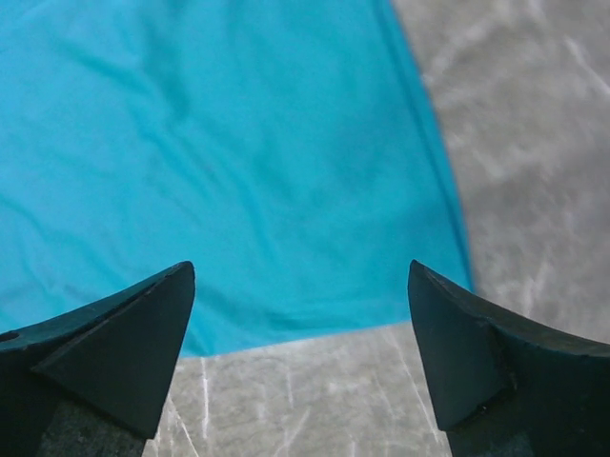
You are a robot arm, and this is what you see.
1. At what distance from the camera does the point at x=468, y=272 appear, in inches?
9
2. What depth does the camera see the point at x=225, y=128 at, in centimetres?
26
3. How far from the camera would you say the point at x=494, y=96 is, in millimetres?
210
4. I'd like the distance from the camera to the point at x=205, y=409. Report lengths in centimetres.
31
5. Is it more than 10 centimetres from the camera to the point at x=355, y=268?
Yes.
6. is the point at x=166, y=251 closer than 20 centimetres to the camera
No.
